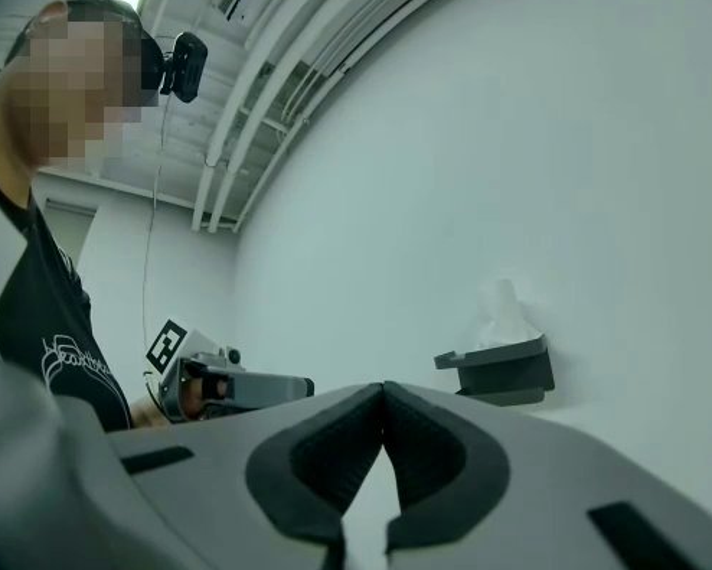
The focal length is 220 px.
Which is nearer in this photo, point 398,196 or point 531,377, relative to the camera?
point 531,377

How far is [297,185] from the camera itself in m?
1.17

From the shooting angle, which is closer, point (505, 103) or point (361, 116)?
point (505, 103)

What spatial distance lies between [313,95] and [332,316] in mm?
1338

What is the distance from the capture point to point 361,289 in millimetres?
632

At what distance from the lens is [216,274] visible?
2.07 meters

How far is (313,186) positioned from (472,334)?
37.41 inches

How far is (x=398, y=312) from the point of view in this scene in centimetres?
51.6

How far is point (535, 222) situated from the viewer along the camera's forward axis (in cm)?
29.9

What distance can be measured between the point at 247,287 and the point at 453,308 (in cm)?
163.8

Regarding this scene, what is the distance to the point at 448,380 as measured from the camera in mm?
394

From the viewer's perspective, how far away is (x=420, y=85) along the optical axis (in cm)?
55.5

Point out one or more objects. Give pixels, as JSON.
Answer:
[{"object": "roll", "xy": [503, 313]}]

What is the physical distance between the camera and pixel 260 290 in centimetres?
137.9

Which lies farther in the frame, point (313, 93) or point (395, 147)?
point (313, 93)

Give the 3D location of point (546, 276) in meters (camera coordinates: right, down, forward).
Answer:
(0.313, -0.012, 0.279)

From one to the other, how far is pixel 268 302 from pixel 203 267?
133.8 centimetres

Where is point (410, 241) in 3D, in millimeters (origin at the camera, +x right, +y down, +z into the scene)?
(132, -107, 516)
